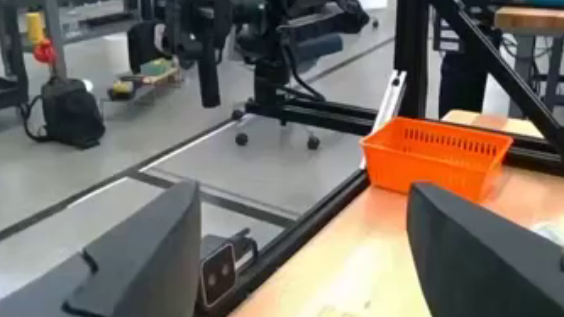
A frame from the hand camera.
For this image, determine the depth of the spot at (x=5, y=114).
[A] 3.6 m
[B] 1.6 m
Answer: A
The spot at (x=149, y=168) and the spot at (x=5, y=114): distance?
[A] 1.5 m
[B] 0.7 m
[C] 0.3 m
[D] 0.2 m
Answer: A
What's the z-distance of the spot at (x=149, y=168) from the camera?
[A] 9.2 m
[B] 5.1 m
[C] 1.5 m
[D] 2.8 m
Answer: D
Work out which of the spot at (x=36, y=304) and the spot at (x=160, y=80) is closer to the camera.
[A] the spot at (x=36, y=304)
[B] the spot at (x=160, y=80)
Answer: A
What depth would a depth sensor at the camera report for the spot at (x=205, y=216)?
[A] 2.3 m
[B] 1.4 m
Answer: A
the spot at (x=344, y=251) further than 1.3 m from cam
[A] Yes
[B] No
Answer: B
